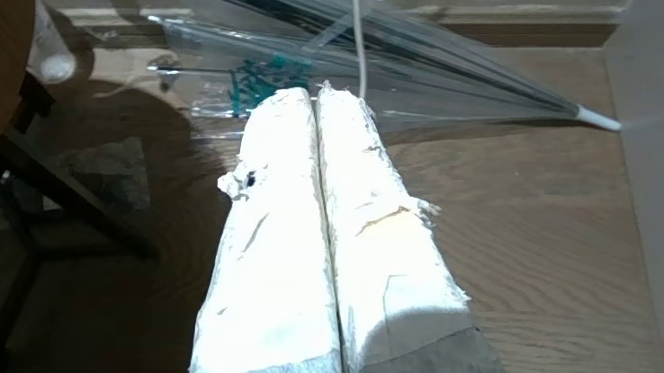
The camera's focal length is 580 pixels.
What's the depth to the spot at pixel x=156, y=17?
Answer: I'd estimate 75.5 cm.
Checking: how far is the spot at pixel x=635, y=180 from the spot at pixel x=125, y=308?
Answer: About 65.0 cm, straight-line.
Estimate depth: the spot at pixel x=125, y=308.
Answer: It's 69.8 cm away.
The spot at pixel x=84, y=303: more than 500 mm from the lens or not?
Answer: yes
